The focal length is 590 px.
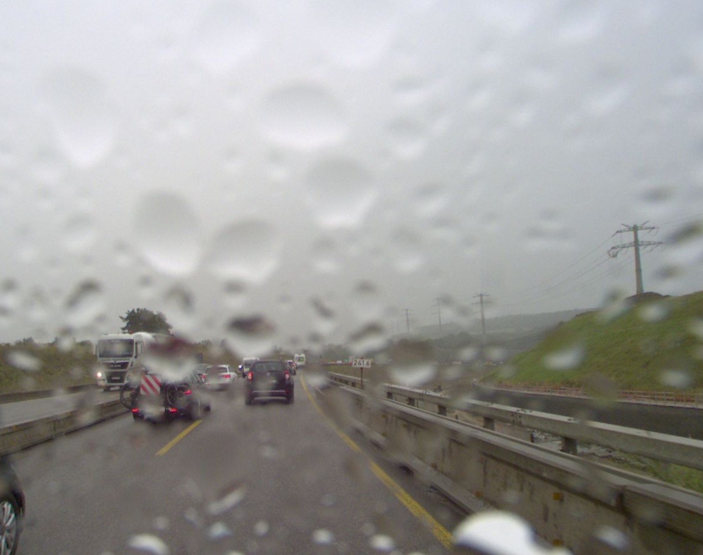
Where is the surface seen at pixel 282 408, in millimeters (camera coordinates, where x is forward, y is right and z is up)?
(20080, -2491, -4490)

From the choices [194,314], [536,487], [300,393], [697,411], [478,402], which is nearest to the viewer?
[536,487]

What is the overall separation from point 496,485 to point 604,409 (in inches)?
3275

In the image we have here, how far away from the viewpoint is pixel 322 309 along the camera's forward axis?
1709 cm

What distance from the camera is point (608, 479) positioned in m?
3.93

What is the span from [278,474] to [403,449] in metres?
1.89

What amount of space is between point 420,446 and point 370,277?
32.0 ft

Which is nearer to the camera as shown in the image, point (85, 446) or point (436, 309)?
point (85, 446)

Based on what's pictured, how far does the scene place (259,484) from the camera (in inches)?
277

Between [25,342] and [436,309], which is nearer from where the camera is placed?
[436,309]

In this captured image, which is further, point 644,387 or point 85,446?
point 644,387

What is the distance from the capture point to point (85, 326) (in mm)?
13270

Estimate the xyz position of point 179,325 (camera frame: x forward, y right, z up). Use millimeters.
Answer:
(14017, -4293, -1125)

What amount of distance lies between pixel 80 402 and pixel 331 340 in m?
7.18

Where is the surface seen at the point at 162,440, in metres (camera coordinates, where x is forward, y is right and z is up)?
(11.20, -3.86, -3.22)

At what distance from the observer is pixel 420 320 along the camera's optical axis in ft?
56.1

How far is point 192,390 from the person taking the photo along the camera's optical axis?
1385 centimetres

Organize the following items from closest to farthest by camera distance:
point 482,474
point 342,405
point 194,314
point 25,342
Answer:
point 482,474
point 194,314
point 342,405
point 25,342

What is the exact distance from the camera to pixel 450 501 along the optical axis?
20.2 feet

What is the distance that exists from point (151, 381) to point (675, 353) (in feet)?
279

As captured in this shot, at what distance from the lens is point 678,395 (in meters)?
69.3

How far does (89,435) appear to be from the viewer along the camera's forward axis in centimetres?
1274

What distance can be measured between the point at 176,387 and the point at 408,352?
665 cm
